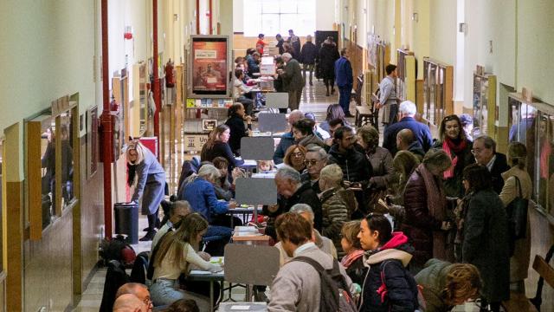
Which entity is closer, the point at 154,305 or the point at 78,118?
the point at 154,305

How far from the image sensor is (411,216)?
10.3 meters

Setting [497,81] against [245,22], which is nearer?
[497,81]

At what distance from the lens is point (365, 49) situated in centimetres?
3434

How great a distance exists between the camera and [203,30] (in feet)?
118

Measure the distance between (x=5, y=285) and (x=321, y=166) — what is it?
4.19 m

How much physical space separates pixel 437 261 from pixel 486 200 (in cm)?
196

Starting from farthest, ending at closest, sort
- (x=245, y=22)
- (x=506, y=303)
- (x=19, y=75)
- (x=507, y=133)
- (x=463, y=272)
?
(x=245, y=22) > (x=507, y=133) > (x=506, y=303) > (x=19, y=75) > (x=463, y=272)

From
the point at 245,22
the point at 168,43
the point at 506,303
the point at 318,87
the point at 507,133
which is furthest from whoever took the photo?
the point at 245,22

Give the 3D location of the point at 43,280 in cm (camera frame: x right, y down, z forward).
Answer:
(-191, 102, 967)

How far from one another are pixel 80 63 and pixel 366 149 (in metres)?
3.24

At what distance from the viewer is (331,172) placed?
10539 mm

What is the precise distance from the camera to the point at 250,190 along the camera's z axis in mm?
10688

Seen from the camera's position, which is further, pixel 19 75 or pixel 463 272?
pixel 19 75

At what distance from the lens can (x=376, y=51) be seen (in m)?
29.2

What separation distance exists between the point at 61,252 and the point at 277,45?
35227 millimetres

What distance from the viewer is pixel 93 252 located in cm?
1295

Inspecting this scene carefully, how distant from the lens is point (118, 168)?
14891mm

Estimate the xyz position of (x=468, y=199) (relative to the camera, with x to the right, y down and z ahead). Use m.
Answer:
(1.60, 0.37, 9.89)

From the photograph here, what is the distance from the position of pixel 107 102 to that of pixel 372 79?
56.3 feet

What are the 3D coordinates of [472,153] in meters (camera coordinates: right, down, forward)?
(1.96, -0.02, 11.87)

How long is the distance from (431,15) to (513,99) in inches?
330

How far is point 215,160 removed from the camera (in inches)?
543
